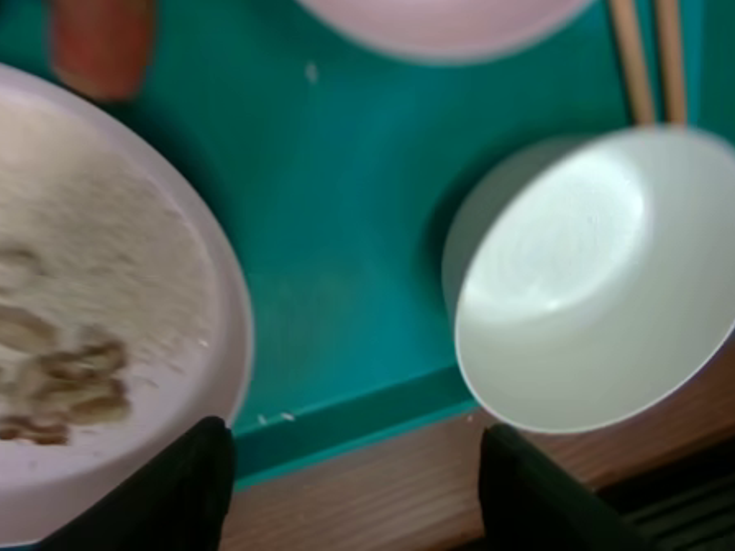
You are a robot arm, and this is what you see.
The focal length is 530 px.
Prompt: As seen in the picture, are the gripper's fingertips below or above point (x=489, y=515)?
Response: above

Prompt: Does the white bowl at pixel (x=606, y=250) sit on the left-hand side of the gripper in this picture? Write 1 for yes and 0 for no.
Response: 0

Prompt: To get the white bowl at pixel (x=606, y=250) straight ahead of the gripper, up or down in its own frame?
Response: down

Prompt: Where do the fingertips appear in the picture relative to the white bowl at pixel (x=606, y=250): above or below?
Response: below

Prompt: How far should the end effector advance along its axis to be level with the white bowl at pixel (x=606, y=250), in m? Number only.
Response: 0.140

